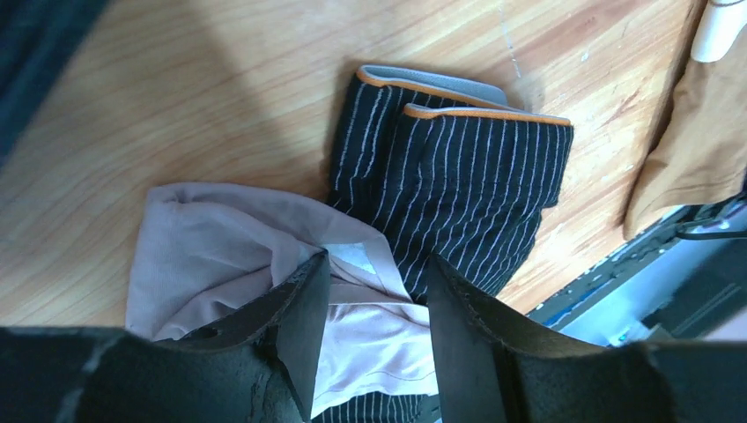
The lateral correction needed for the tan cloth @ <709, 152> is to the right.
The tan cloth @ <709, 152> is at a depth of 0.309 m.
